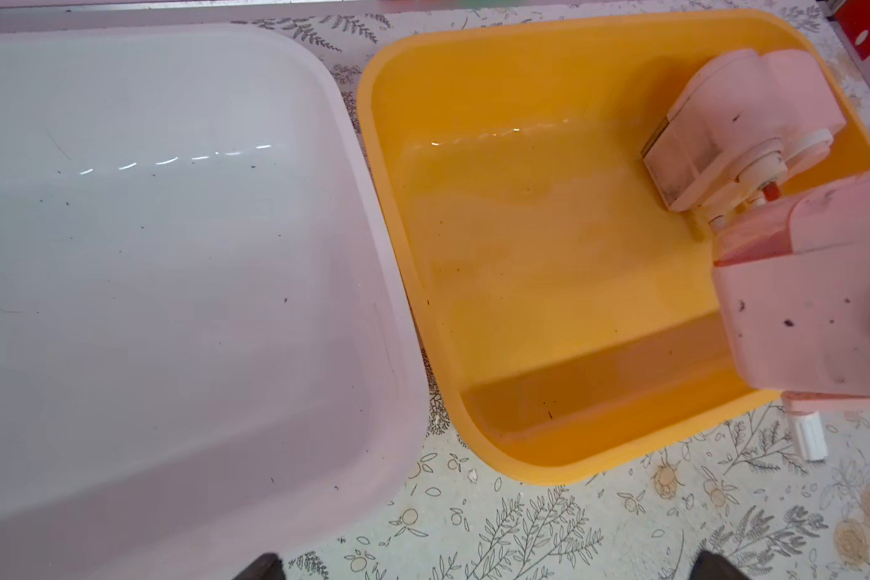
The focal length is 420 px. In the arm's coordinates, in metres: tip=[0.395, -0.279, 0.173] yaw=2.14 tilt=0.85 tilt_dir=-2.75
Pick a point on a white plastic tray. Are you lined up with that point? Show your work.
White plastic tray: pixel (164, 365)
Spot straight below the gripper: (441, 523)
Offset right in the picture ~ -0.154 m
Offset up in the picture ~ 0.076 m
Picture right, in the arm's axes = (cos(yaw), sin(yaw)) = (cos(2.14), sin(2.14)) = (-0.539, 0.842)
Picture up, in the arm's axes = (-sin(yaw), cos(yaw)) = (-0.842, -0.539)
Move = offset right * picture right + offset up * picture up = -0.154 * (-0.539, 0.842) + 0.076 * (-0.842, -0.539) = (0.019, -0.171) m
Goal = tip + move = (0.395, -0.279) + (0.019, -0.171) = (0.414, -0.450) m
Length of the move = sqrt(0.019**2 + (-0.171)**2) = 0.172 m
Lined up (within 0.02 m)? 0.172 >= 0.02, so no
